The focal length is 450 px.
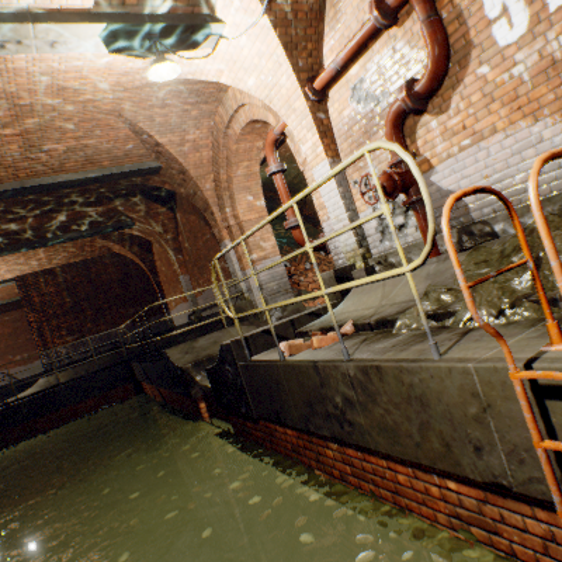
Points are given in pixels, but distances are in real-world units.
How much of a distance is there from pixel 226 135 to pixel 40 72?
12.6 ft

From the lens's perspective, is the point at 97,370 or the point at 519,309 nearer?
the point at 519,309

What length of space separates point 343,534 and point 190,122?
8.08 metres

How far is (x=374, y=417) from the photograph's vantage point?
3.23 m

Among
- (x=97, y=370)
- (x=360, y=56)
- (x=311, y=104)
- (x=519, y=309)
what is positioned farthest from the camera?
(x=97, y=370)

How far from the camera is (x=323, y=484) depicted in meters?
4.33

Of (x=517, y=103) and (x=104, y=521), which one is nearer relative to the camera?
(x=517, y=103)

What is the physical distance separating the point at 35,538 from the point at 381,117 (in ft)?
54.2

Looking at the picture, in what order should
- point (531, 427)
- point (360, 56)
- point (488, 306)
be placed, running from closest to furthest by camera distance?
point (531, 427) < point (488, 306) < point (360, 56)

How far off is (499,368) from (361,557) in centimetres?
180

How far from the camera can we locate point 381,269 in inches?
244

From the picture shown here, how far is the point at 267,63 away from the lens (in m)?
6.30

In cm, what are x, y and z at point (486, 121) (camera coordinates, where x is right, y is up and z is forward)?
(203, 157, 424)

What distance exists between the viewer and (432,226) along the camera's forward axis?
2.31m

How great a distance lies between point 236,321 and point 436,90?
11.3 feet

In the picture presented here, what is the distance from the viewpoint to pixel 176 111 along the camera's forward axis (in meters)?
9.04

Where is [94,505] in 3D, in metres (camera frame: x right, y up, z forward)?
(-6.15, -7.45, 15.77)

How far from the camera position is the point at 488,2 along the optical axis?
153 inches

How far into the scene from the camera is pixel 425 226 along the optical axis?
517cm

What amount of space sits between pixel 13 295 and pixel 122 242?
25.0 feet

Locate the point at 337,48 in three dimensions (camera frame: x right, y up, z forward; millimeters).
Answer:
(768, 3083, 5815)

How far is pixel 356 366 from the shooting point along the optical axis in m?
3.24
